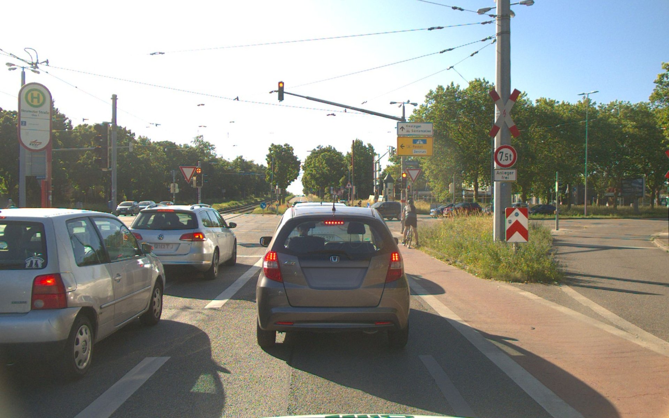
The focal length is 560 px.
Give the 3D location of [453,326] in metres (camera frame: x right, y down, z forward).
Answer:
(1.47, 1.49, 7.25)

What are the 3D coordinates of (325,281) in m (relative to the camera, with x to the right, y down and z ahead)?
(-0.15, 0.74, 5.76)

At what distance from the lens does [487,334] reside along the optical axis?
22.5 ft

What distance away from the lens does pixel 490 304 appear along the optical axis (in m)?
9.16

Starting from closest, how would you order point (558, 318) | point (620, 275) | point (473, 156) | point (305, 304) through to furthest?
point (305, 304)
point (558, 318)
point (620, 275)
point (473, 156)

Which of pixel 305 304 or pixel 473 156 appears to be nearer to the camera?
pixel 305 304

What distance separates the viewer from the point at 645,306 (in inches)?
359

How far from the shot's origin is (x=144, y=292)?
6.56m

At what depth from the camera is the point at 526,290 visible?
10.7 meters

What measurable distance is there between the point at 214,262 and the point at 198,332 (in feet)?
15.5

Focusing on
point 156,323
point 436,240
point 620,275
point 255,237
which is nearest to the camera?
point 156,323

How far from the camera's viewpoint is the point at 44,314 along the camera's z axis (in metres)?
4.61

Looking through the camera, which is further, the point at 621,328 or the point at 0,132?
the point at 0,132

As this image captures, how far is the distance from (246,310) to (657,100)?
51063 millimetres

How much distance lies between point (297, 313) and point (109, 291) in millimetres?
1863

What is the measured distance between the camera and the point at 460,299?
9.58 meters

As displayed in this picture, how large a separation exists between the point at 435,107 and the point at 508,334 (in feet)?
234

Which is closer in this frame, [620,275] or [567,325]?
[567,325]

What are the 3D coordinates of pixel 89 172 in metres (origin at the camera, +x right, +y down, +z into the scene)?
(-33.97, -4.28, 76.34)

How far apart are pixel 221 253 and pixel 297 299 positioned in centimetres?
685

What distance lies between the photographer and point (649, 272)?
45.6ft

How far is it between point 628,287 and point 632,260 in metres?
6.31

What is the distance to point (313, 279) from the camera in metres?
5.73
